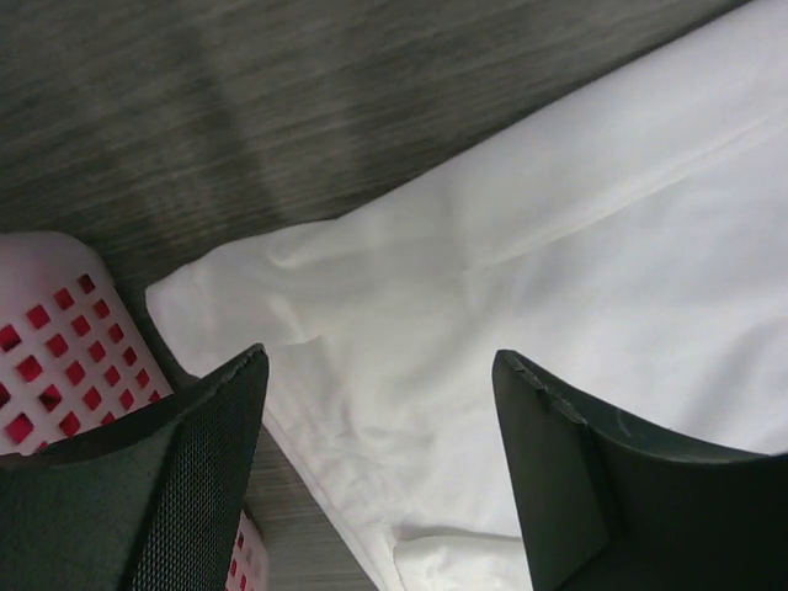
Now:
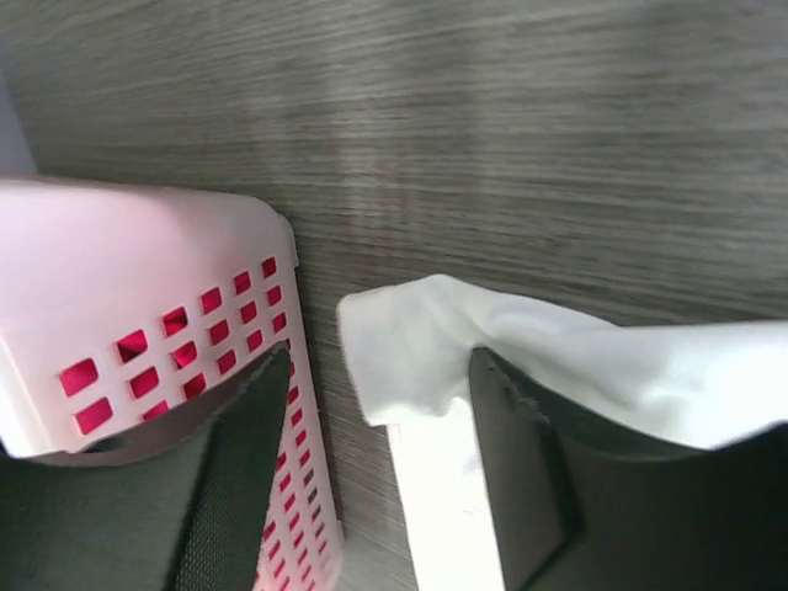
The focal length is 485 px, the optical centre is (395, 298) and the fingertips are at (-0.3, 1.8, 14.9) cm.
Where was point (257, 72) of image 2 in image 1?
[6, 114]
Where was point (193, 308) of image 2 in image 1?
[22, 325]
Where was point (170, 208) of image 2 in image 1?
out of view
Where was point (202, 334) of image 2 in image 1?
[40, 348]
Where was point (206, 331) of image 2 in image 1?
[43, 346]
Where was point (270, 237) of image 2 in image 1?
[76, 258]
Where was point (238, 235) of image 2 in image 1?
[41, 260]
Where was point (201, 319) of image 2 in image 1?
[34, 335]
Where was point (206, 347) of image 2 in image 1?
[49, 360]
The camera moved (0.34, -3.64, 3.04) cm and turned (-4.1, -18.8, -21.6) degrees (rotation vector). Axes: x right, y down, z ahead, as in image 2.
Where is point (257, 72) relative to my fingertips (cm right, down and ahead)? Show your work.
In image 1: (6, 114)
Lens distortion: small
Without the rotation = (6, 114) rotated by (4.1, 18.8, 21.6) degrees = (291, 17)
Parallax in y = 17 - 72 = -55 px
Pixels from centre = 17 - 298 = -281 px
Depth = (focal length * move down - pixels from centre * move ahead) / parallax = (485 * (-3.64) - (-281) * 3.04) / (-55) = (-1765.4 - (-854.24)) / (-55) = -911.16 / (-55) = 16.6 cm
Right of the camera = (x - centre x) * depth / focal length = (257 - 395) * 16.6 / 485 = -4.7 cm
Down from the camera = (y - centre y) * depth / focal length = (72 - 298) * 16.6 / 485 = -7.7 cm
Offset = (right, down, depth) - fingertips = (-4.7, -7.7, 16.6) - (-0.3, 1.8, 14.9) = (-4.4, -9.5, 1.7) cm
If I closed now, would that point be between the fingertips? no
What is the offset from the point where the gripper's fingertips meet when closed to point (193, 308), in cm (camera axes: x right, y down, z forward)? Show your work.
In image 1: (22, 325)
Lens distortion: small
Without the rotation = (22, 325) rotated by (4.1, 18.8, 21.6) degrees = (245, 198)
Parallax in y = 198 - 308 = -110 px
Pixels from centre = 198 - 298 = -100 px
Depth = (focal length * move down - pixels from centre * move ahead) / parallax = (485 * (-3.64) - (-100) * 3.04) / (-110) = (-1765.4 - (-304)) / (-110) = -1461.4 / (-110) = 13.3 cm
Right of the camera = (x - centre x) * depth / focal length = (193 - 395) * 13.3 / 485 = -5.5 cm
Down from the camera = (y - centre y) * depth / focal length = (308 - 298) * 13.3 / 485 = 0.3 cm
Offset = (right, down, depth) - fingertips = (-5.5, 0.3, 13.3) - (-0.3, 1.8, 14.9) = (-5.2, -1.5, -1.6) cm
If I closed now, would that point be between the fingertips? no
